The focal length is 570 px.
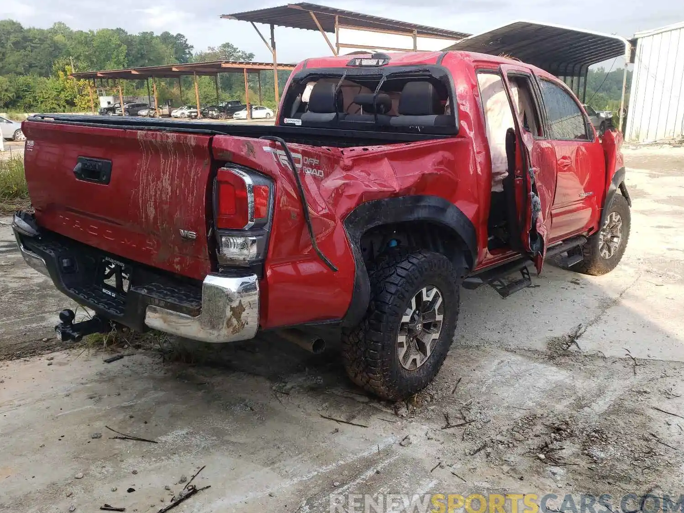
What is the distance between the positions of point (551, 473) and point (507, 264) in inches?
74.5

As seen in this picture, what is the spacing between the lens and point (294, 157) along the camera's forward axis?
2468mm

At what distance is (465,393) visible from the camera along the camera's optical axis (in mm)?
3407

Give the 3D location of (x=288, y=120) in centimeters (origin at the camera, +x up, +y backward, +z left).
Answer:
(109, -456, 43)

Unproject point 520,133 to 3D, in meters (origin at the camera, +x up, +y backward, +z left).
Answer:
(0.77, -3.57, -1.12)

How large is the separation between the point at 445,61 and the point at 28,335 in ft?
11.3

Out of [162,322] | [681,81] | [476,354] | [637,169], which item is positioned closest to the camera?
[162,322]

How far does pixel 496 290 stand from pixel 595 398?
1.00 m

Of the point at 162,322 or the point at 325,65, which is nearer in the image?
the point at 162,322

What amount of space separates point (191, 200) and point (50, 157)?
1245mm

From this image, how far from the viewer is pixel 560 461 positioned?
2.72 metres

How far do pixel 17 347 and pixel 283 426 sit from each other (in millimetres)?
2103

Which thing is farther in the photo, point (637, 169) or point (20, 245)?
point (637, 169)

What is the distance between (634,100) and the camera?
18448 mm

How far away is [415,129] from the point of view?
12.2 ft

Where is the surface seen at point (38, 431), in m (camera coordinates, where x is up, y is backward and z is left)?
(-0.89, -2.87, 1.54)

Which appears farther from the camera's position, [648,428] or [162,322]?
[648,428]

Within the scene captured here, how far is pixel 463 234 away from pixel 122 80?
49.0 meters

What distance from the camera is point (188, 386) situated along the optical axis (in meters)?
3.39

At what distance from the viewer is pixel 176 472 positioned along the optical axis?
2.58 meters

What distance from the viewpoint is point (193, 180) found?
2428 millimetres

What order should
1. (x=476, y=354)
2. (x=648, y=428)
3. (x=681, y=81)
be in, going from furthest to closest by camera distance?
(x=681, y=81) → (x=476, y=354) → (x=648, y=428)

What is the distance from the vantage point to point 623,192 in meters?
5.67
